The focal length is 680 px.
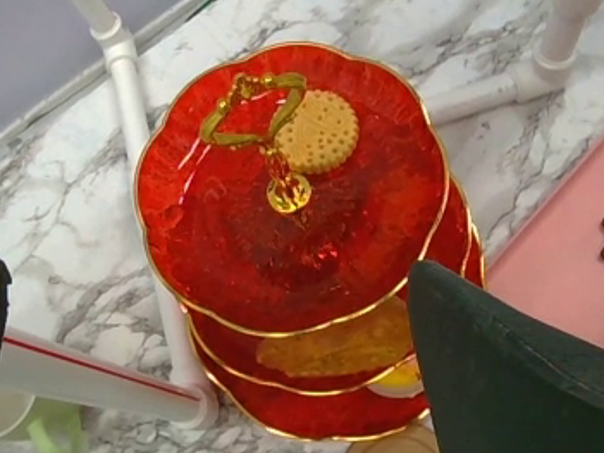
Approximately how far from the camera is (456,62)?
62.4cm

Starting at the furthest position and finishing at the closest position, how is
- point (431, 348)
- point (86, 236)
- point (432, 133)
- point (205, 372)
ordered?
1. point (86, 236)
2. point (205, 372)
3. point (432, 133)
4. point (431, 348)

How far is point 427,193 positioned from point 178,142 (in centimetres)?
13.7

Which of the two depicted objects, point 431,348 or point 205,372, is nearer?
point 431,348

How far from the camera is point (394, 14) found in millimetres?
652

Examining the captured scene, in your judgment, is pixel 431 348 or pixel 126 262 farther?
pixel 126 262

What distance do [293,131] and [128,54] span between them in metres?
0.365

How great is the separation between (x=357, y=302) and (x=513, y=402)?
224 millimetres

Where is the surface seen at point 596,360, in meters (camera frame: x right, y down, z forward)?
(0.039, 0.018, 0.095)

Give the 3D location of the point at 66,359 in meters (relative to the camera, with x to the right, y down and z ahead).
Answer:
(-0.108, 0.061, 0.303)

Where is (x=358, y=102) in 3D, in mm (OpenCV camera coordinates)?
(30, -68, 370)

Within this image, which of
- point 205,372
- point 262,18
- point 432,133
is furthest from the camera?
point 262,18

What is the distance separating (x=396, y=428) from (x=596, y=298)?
0.603 feet

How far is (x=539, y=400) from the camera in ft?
0.295

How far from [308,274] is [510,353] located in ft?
0.809

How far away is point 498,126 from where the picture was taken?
598 millimetres

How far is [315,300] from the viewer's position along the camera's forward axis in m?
0.332

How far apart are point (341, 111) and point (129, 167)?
1.044 feet

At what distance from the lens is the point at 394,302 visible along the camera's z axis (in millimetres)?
415

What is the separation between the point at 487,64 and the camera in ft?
2.030

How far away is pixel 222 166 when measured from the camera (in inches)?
14.53

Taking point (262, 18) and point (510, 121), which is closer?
point (510, 121)

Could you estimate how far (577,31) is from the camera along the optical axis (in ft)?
1.706
